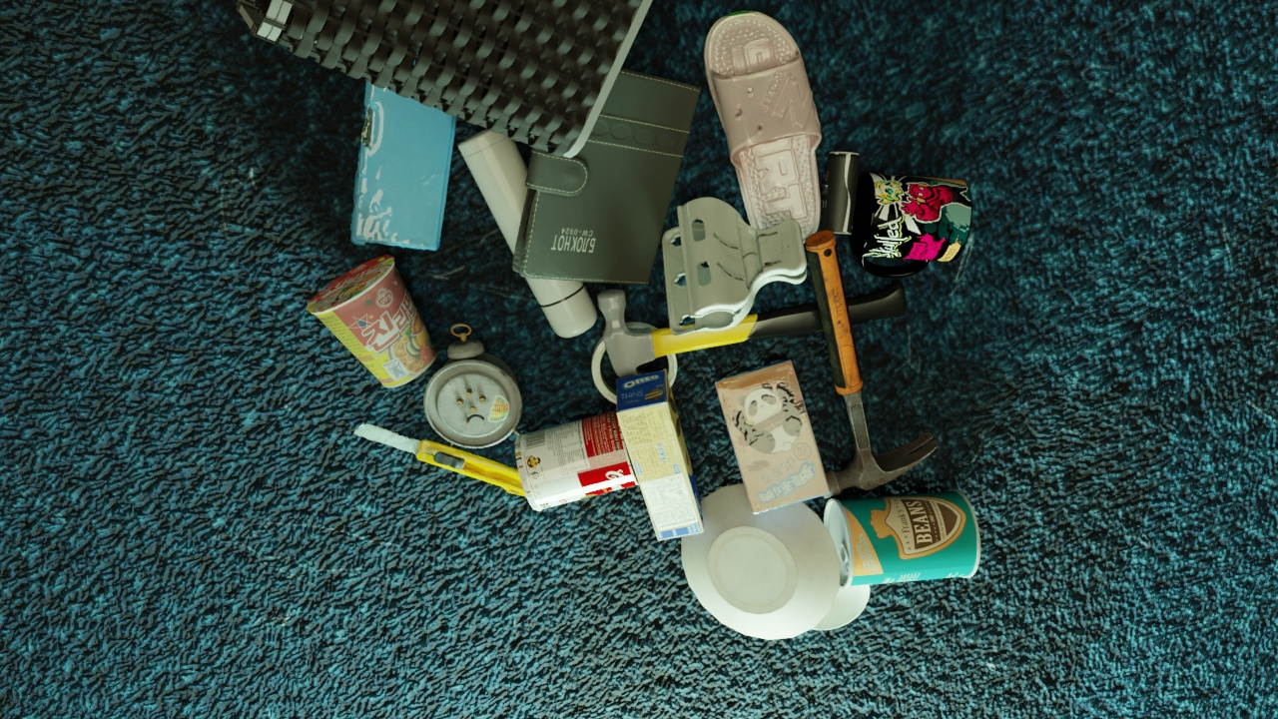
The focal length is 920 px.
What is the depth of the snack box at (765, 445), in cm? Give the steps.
Edge pixels: (752, 370), (791, 504)
Physical size across the line of sight ≈ 15.1 cm
Size in the image = √((791 - 752)² + (504 - 370)²) = 140 px
Distance = focal length × physical size / size in the image = 920 × 15.1 / 140 = 99.2 cm
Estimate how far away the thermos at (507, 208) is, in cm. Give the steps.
Edge pixels: (480, 132), (581, 334)
Physical size across the line of sight ≈ 23.0 cm
Size in the image = √((581 - 480)² + (334 - 132)²) = 226 px
Distance = focal length × physical size / size in the image = 920 × 23.0 / 226 = 93.6 cm
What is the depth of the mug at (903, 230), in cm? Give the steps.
Edge pixels: (852, 224), (971, 224)
Physical size across the line of sight ≈ 12.1 cm
Size in the image = 971 - 852 = 119 px
Distance = focal length × physical size / size in the image = 920 × 12.1 / 119 = 93.5 cm
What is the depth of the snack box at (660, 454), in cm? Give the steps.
Edge pixels: (634, 375), (679, 537)
Physical size across the line of sight ≈ 18.2 cm
Size in the image = √((679 - 634)² + (537 - 375)²) = 168 px
Distance = focal length × physical size / size in the image = 920 × 18.2 / 168 = 99.7 cm
